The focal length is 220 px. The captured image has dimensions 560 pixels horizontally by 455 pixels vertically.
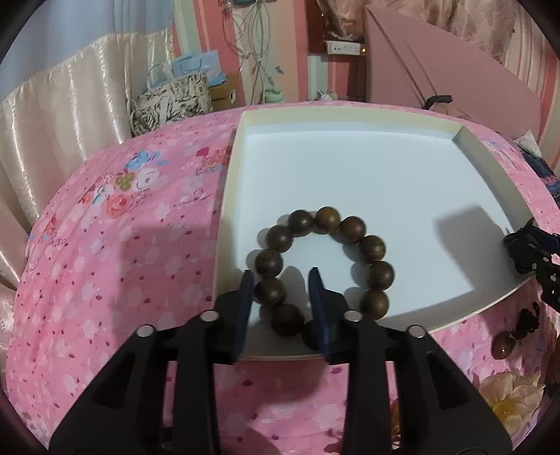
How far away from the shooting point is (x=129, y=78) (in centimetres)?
37.2

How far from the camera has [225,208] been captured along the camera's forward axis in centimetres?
14.0

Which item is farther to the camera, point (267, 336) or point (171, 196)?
point (171, 196)

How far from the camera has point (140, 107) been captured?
0.424m

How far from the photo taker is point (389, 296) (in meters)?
0.123

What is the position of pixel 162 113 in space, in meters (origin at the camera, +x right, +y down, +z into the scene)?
(-0.293, -0.272, 0.431)

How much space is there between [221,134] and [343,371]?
0.909 feet

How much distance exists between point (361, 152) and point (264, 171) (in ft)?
0.353

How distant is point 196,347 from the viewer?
0.198ft

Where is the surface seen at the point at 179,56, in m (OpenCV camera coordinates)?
(-0.425, -0.702, 0.633)

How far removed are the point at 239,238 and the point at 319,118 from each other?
6.75 inches

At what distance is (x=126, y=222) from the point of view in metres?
0.173

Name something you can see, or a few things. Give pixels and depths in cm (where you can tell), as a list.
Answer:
- shallow white tray (350, 115): 22.8 cm
- amber bead (502, 344)
- cream flower (508, 396)

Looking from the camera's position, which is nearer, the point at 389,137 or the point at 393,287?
the point at 393,287

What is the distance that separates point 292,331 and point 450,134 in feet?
1.124

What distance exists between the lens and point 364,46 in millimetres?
606

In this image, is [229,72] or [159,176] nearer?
[159,176]

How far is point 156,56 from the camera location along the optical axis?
589 mm
